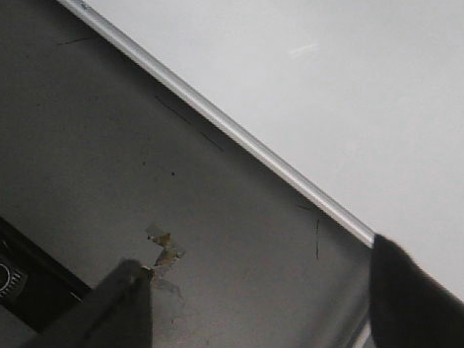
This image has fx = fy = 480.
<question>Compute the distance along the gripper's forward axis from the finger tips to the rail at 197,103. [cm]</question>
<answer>About 33.9 cm.</answer>
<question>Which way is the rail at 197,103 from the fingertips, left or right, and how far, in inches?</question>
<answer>Left: 2.3 in.</answer>
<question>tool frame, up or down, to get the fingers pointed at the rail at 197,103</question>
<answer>Down.</answer>
